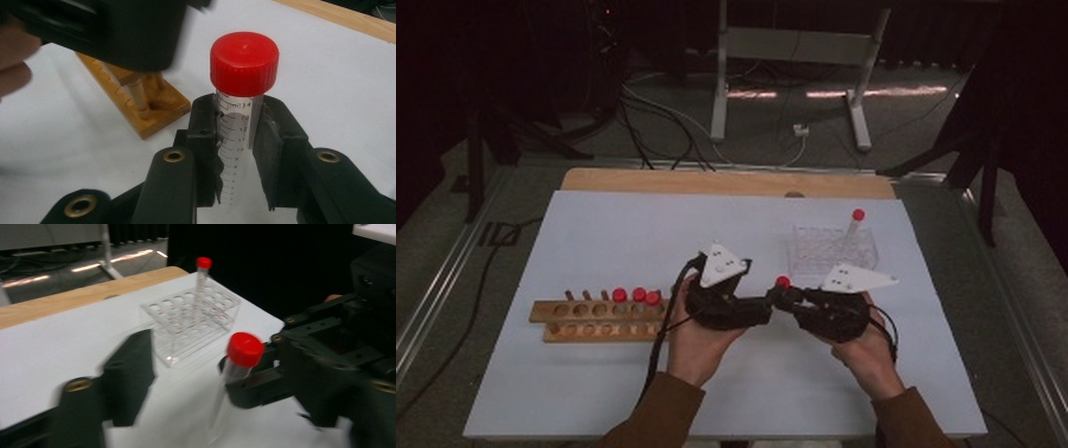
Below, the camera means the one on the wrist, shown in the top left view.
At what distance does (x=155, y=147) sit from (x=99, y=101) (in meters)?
0.120

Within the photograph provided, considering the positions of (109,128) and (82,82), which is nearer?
(109,128)

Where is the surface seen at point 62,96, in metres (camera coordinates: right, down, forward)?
(-0.187, -0.022, 0.363)

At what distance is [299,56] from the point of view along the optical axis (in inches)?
13.87

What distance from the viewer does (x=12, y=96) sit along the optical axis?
37.9 cm

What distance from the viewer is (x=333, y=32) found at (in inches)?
15.07

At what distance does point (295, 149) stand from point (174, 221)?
3.7cm

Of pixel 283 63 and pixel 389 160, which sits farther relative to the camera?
pixel 283 63

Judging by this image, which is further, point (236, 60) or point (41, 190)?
point (41, 190)

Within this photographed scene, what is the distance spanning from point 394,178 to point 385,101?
0.326 feet

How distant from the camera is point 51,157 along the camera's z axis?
0.952ft

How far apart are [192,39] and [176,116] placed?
17.7 centimetres

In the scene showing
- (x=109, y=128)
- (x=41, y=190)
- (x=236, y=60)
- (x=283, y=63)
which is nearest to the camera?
(x=236, y=60)

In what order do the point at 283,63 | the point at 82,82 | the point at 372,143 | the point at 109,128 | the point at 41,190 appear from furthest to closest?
the point at 82,82 > the point at 283,63 > the point at 109,128 > the point at 41,190 > the point at 372,143

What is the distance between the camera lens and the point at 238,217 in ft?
0.703

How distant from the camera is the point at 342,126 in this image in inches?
10.26

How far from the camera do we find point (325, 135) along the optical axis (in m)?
0.256

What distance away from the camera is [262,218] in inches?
8.27

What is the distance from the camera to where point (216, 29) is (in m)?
0.436

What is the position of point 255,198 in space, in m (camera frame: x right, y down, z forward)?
(0.050, 0.075, 0.223)

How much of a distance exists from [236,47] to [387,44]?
38.8cm

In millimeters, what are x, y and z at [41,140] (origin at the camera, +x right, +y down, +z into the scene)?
(-181, 33, 309)

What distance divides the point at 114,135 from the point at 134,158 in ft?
0.146
